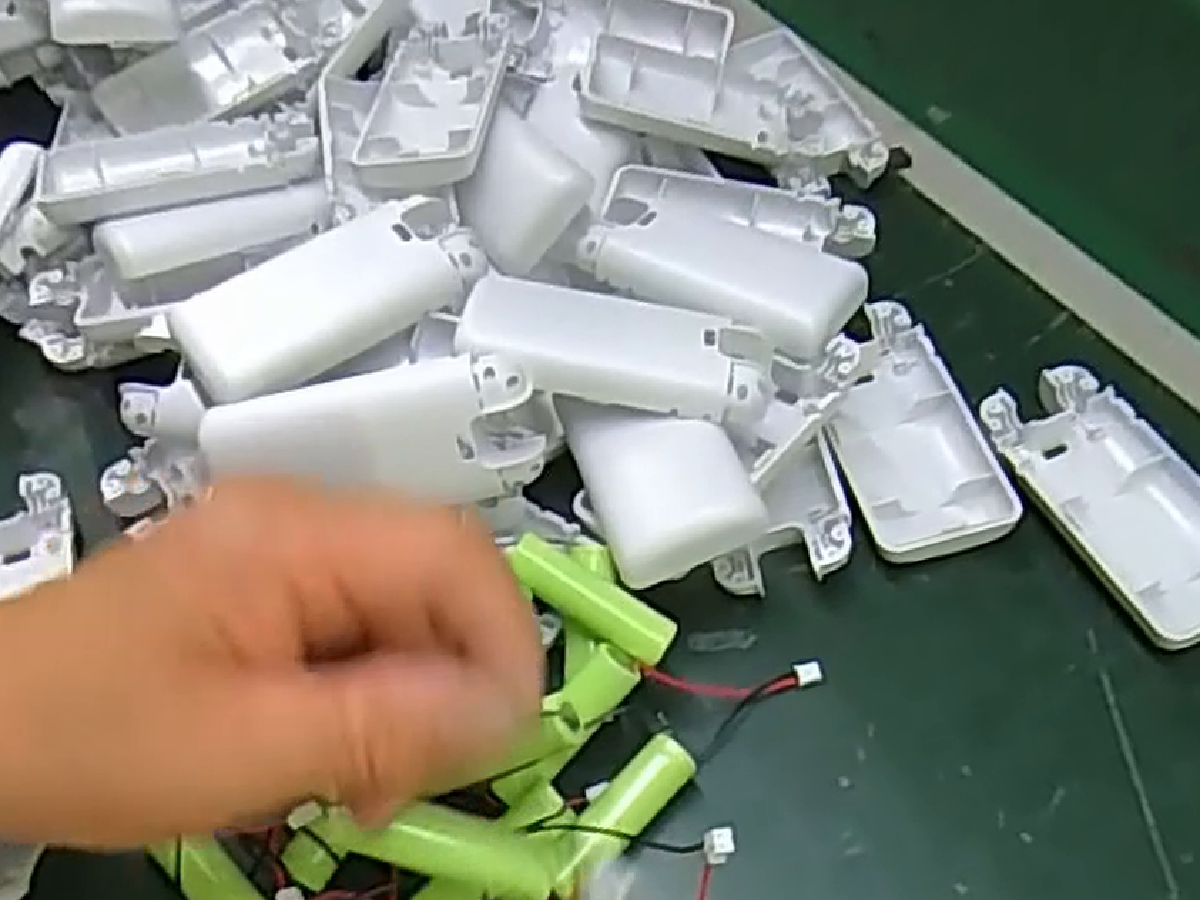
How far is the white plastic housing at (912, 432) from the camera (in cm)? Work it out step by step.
Opposite edges: (865, 306), (985, 544)
Real span: about 8.6 cm
Span in pixels = sqrt((985 - 865)^2 + (544 - 306)^2) = 267 px
Focal length: about 1140 px
Depth = focal length * real span / span in pixels = 1140 * 8.6 / 267 = 36.7 cm
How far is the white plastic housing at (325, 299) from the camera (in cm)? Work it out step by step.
Opposite edges: (189, 368), (468, 232)
Real span: about 9.6 cm
Span in pixels = sqrt((468 - 189)^2 + (368 - 232)^2) = 310 px
Depth = focal length * real span / span in pixels = 1140 * 9.6 / 310 = 35.3 cm
